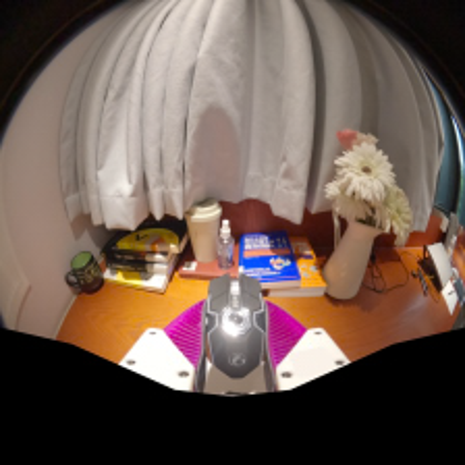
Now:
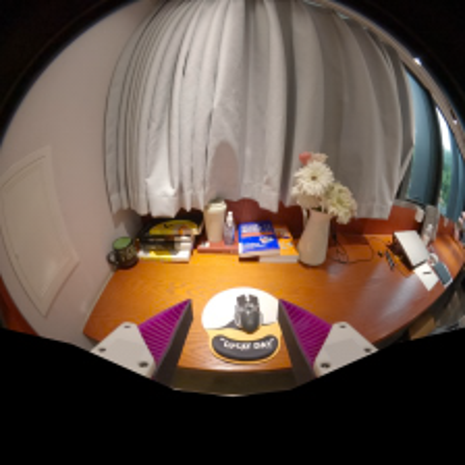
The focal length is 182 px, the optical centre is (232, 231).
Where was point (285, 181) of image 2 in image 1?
[313, 176]
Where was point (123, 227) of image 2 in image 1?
[88, 237]
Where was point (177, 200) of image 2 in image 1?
[139, 202]
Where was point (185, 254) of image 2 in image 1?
[160, 280]
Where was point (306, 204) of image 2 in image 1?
[350, 212]
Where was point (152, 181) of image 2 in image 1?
[105, 175]
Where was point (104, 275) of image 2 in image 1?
[65, 299]
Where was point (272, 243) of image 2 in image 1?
[290, 270]
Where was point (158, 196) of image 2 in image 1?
[111, 196]
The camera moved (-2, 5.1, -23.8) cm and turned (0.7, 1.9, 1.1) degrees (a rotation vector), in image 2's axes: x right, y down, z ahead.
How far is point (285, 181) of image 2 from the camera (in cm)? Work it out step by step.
In image 1: (313, 176)
Lens distortion: too large to triangulate
Estimated depth ≈ 63.6 cm
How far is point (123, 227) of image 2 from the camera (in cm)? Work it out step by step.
In image 1: (88, 237)
Lens distortion: too large to triangulate
Estimated depth ≈ 66.5 cm
